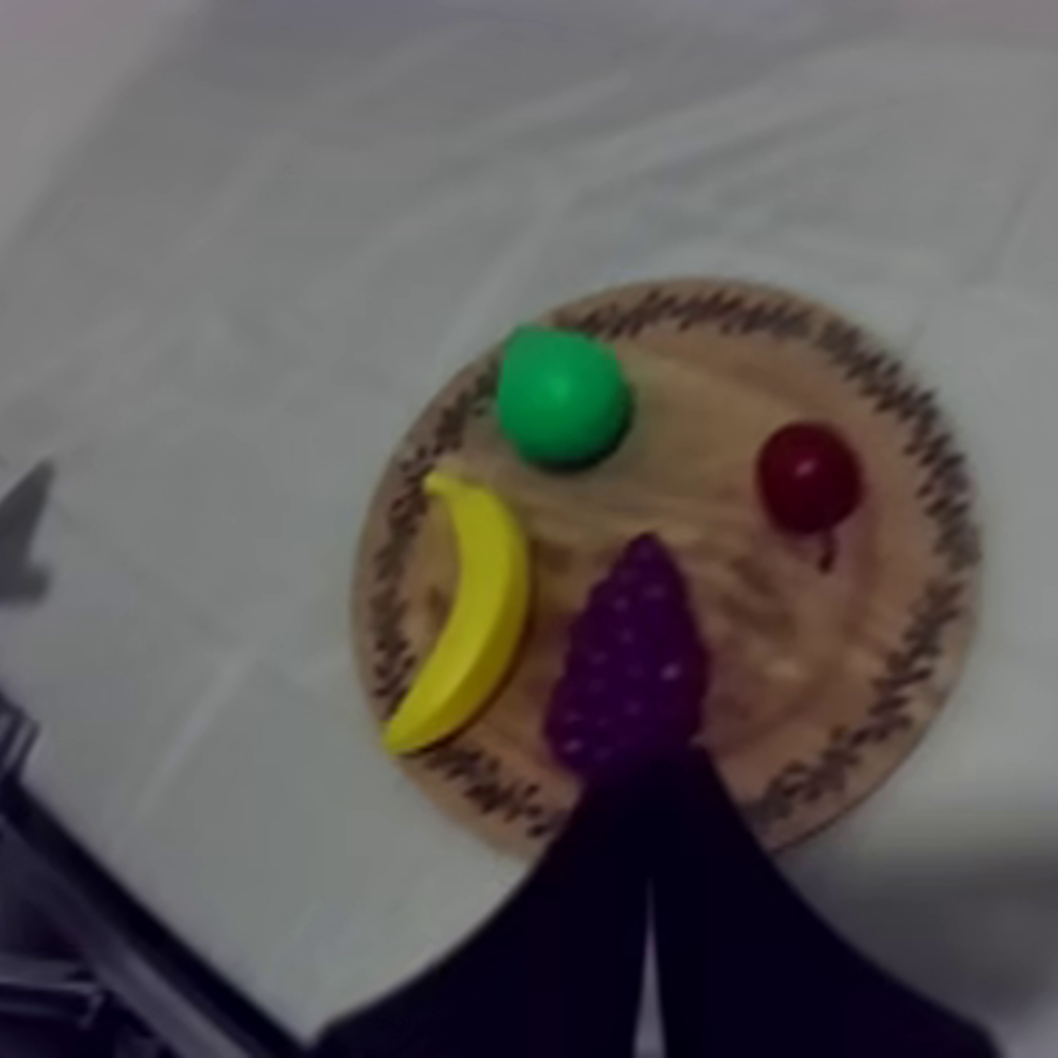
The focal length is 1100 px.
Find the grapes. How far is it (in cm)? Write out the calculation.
Position in the image: (626, 662)
Opposite edges: (568, 645), (703, 684)
Size in pixels = √((703 - 568)² + (684 - 645)²) = 141 px
Real size ≈ 5.9 cm
Depth = focal length · real size / size in pixels = 1100 · 5.9 / 141 = 46.0 cm
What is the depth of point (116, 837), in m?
0.525
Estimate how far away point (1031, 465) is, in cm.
49.7
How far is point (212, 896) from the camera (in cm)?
49.9
